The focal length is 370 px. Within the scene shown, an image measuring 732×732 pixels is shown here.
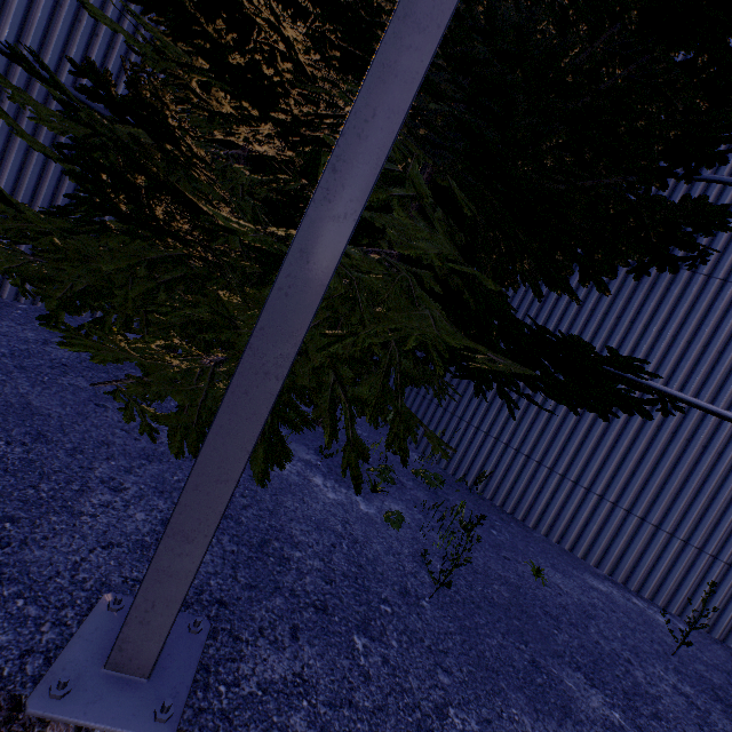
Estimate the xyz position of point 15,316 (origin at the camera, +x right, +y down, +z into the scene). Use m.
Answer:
(-4.34, -0.62, 4.54)

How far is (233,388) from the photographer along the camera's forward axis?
134 cm

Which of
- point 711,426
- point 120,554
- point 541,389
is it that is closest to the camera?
point 120,554

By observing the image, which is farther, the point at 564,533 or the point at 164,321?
the point at 564,533

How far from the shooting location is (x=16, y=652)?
4.75ft

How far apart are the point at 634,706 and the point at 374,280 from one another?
4231 millimetres

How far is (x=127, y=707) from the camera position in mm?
1384

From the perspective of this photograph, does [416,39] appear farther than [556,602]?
No

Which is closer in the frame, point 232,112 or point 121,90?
point 232,112

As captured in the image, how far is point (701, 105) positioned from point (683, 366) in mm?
3403

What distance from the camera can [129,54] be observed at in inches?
191

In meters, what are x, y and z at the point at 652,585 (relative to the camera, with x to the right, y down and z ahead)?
(4.08, 3.12, 5.21)

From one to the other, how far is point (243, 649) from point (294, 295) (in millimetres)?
1833

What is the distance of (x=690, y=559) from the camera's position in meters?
5.10

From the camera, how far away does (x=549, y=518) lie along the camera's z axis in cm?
579

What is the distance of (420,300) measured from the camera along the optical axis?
173 inches

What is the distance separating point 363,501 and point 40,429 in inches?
116

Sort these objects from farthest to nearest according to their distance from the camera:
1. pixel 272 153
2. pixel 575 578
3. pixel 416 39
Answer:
pixel 575 578 > pixel 272 153 > pixel 416 39

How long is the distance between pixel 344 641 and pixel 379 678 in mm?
268

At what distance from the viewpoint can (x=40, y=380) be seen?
134 inches

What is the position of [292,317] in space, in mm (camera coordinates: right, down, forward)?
(-267, -176, 1323)

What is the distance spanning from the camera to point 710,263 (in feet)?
17.3

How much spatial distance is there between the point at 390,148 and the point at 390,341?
378cm
